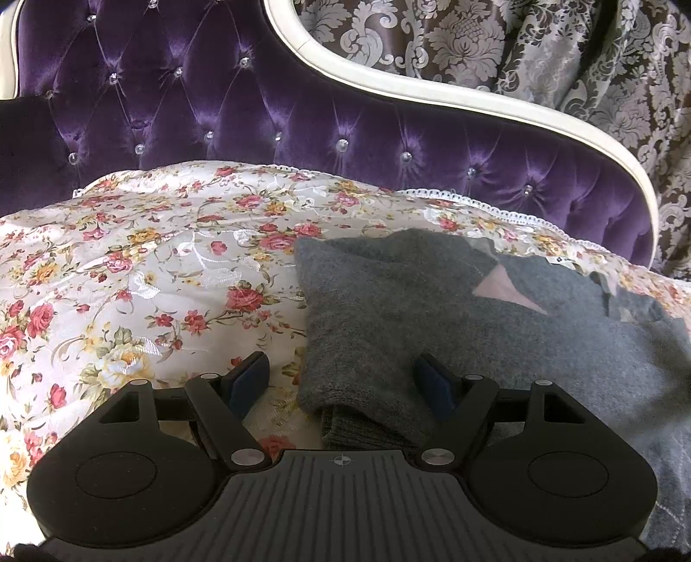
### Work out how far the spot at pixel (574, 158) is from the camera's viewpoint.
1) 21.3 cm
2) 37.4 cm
2) 37.4 cm

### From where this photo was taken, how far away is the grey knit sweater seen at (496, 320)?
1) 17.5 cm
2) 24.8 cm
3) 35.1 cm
1) 17.5 cm

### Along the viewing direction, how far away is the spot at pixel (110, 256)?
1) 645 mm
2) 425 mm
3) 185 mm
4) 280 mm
3) 185 mm

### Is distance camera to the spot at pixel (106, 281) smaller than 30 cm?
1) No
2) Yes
2) Yes

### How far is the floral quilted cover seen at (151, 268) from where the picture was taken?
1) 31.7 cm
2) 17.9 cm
2) 17.9 cm

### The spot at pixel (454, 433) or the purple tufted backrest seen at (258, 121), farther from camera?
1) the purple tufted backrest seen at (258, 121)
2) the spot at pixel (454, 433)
1) the purple tufted backrest seen at (258, 121)

